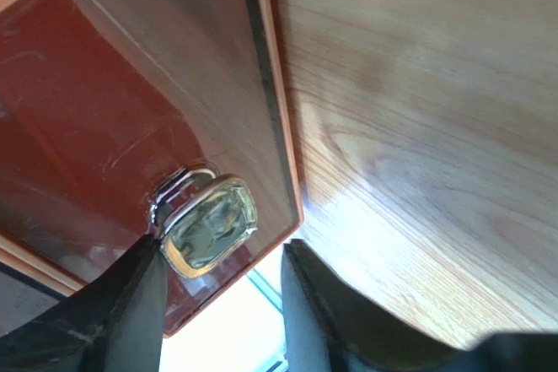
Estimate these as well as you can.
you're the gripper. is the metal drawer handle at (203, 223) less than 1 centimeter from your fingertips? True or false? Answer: false
